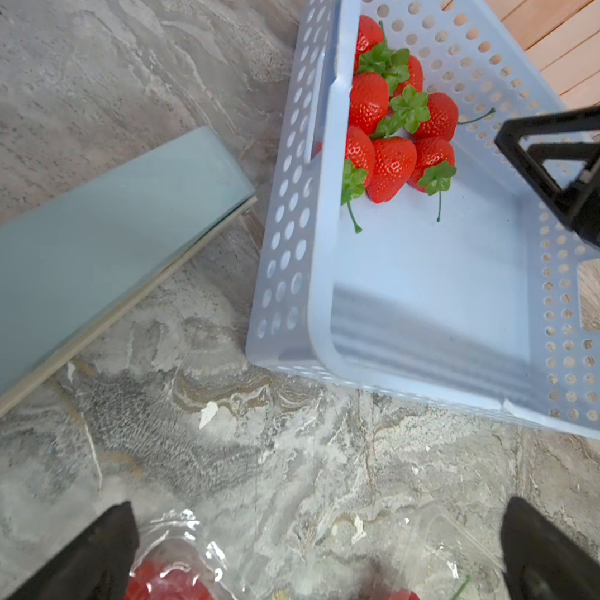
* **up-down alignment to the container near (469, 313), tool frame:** down: 67 mm
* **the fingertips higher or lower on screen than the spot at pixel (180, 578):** higher
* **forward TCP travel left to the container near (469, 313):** 225 mm
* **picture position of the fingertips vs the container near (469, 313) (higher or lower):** lower
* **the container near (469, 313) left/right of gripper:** right
